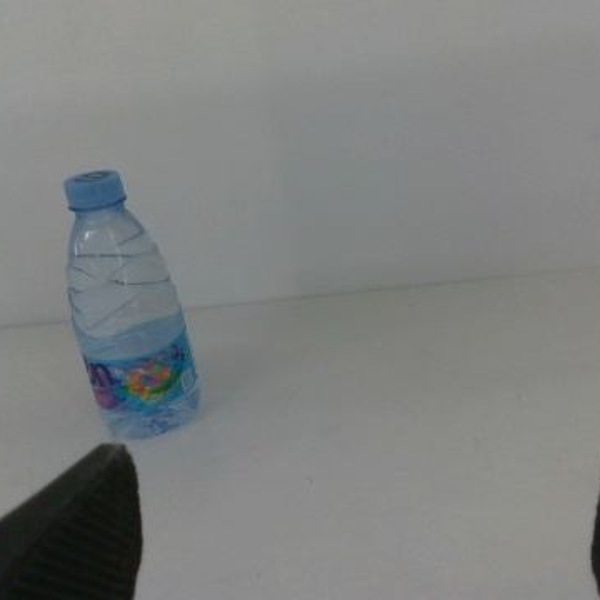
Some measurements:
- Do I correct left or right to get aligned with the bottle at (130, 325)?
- Left
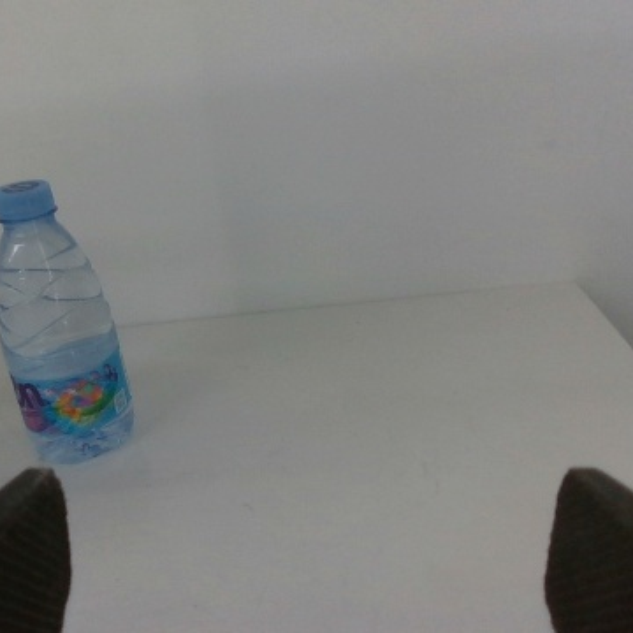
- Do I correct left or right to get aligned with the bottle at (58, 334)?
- Left
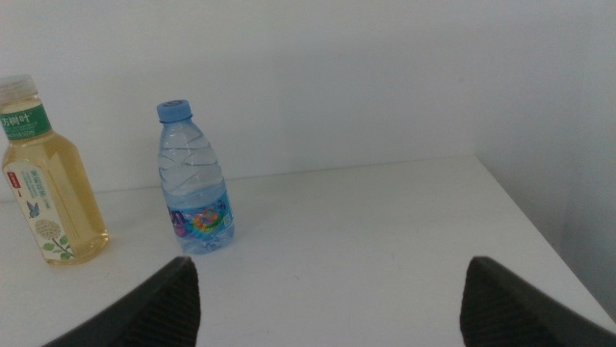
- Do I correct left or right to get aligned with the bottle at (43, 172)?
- Left
